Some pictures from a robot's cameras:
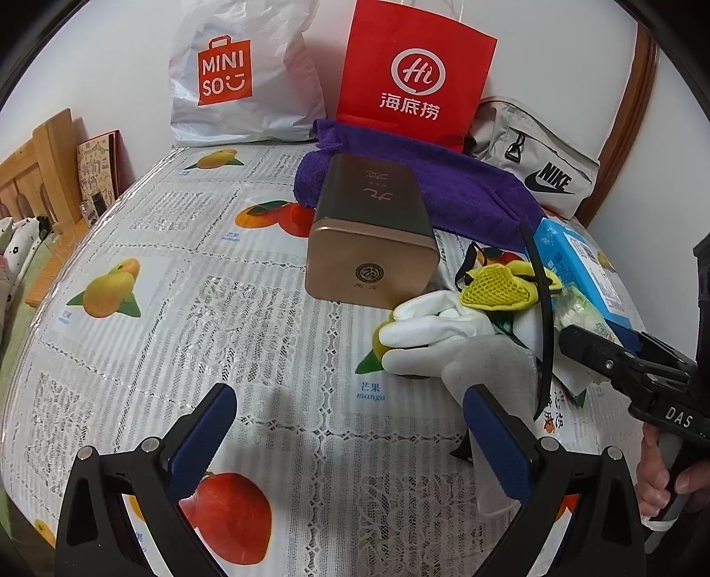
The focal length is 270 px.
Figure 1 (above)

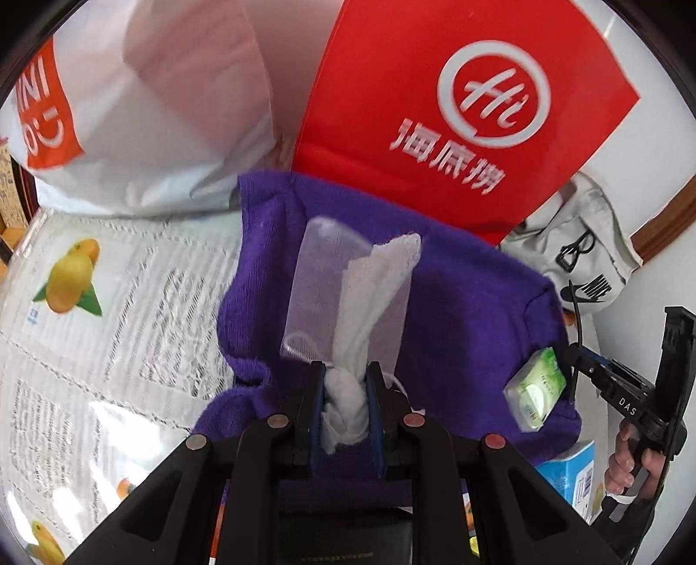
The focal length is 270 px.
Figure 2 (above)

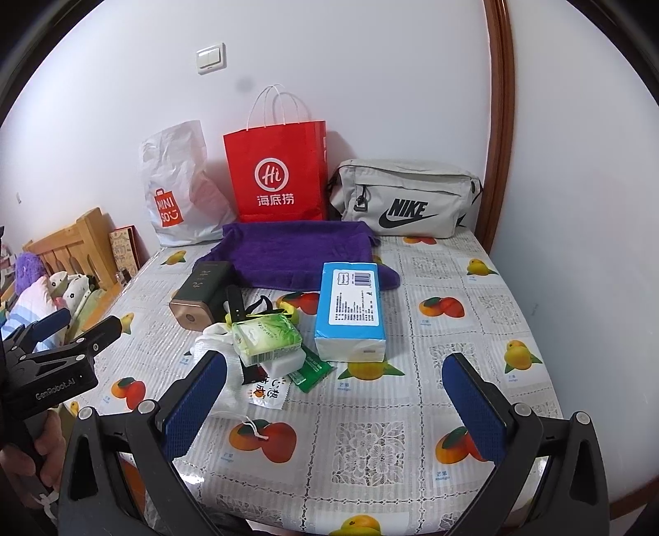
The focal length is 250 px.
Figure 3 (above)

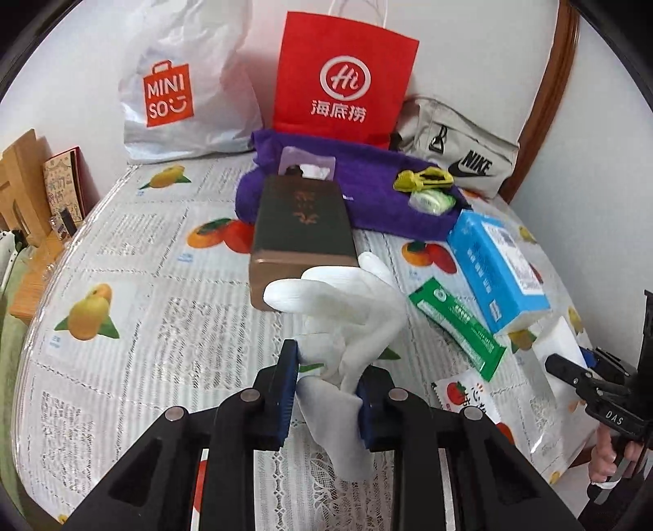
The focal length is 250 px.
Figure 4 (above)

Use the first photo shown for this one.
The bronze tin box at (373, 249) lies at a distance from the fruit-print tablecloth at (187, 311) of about thirteen centimetres.
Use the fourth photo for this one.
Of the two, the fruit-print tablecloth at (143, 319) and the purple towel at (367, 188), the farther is the purple towel.
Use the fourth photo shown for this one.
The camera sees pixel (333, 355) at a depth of eleven centimetres.
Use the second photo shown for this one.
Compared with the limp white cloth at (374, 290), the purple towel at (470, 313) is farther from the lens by ten centimetres.
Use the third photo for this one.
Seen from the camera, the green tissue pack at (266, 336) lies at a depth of twenty-eight centimetres.
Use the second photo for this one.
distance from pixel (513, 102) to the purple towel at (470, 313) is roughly nineteen centimetres
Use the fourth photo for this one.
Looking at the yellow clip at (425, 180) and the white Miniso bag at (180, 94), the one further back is the yellow clip.
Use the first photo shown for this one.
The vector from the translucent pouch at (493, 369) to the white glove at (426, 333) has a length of five centimetres.
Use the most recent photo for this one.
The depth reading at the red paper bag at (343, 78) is thirty-one centimetres.
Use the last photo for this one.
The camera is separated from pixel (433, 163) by forty-three centimetres.
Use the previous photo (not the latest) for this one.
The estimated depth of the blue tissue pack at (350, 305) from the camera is thirty-four centimetres.
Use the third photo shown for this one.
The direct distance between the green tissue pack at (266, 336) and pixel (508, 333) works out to thirty-nine centimetres.
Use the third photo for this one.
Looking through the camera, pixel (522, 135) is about forty-five centimetres away.
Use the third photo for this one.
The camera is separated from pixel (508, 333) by thirty-five centimetres.
